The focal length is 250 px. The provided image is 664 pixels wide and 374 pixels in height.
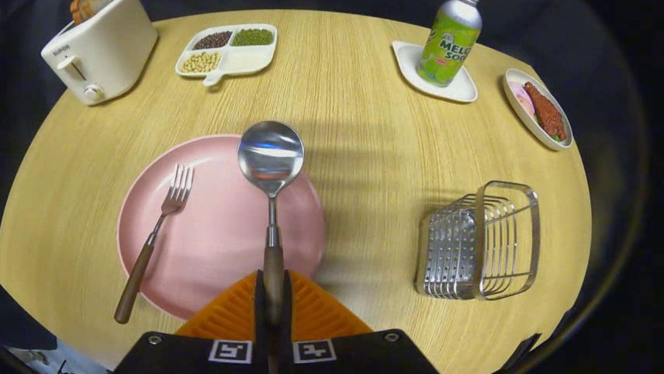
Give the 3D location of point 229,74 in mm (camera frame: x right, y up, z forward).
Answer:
(-143, 189, 315)

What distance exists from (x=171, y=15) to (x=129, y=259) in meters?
0.81

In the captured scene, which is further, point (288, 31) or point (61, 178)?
point (288, 31)

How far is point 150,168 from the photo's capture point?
0.702ft

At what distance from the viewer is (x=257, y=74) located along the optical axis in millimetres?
326

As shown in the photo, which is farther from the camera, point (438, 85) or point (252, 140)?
point (438, 85)

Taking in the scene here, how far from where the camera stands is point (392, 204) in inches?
10.48

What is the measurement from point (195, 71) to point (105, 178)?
22.3cm

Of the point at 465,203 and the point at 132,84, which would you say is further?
the point at 132,84

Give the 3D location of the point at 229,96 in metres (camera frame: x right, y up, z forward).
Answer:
(-0.134, 0.141, 0.303)

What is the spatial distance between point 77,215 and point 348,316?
345 millimetres

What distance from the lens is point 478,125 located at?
1.077ft

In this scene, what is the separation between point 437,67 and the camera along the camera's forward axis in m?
0.31

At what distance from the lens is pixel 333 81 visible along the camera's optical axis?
334mm

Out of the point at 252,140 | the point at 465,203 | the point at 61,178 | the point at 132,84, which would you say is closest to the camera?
the point at 252,140

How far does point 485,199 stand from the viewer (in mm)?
166

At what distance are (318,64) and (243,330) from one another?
15.20 inches

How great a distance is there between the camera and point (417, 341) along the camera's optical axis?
20.9 centimetres

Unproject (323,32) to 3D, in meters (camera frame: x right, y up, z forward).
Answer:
(0.001, 0.330, 0.396)

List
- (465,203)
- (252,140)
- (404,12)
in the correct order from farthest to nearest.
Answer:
(404,12) > (465,203) > (252,140)

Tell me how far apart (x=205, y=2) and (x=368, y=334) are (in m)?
0.83

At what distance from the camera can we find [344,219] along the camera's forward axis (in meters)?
0.25

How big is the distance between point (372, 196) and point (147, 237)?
0.791 ft
